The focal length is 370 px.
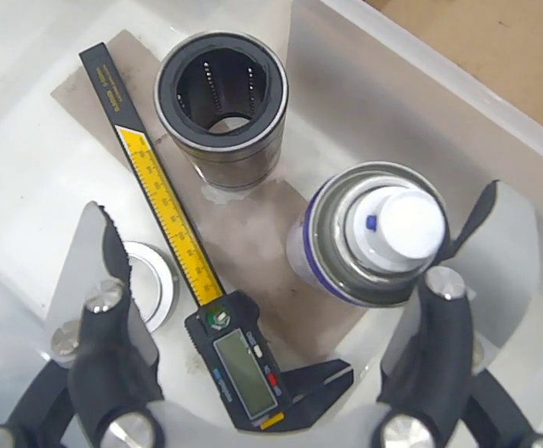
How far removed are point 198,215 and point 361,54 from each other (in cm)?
11.6

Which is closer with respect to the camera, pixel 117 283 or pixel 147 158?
pixel 117 283

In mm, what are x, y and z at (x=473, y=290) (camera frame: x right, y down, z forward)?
(47, 15, 86)

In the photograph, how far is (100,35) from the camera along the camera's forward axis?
0.211 meters

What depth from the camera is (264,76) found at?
0.139 metres

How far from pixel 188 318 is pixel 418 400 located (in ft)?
0.452

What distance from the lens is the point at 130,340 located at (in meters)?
0.082

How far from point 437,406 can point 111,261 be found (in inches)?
3.15

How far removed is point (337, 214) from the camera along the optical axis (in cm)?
9.6

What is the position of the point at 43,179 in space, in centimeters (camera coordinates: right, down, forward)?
(-12.7, -2.5, 20.3)

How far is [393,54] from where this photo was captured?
11.7 centimetres

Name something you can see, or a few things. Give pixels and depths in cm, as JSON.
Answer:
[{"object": "bin", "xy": [436, 76], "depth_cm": 11.4}]

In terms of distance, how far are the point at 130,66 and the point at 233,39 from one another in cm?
10.0

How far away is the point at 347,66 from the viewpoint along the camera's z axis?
14.1cm

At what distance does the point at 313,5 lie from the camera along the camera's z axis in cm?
12.3

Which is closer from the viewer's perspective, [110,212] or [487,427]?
[487,427]

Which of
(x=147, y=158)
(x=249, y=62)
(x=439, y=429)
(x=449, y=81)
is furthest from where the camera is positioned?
(x=147, y=158)

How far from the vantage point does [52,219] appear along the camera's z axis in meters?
0.201
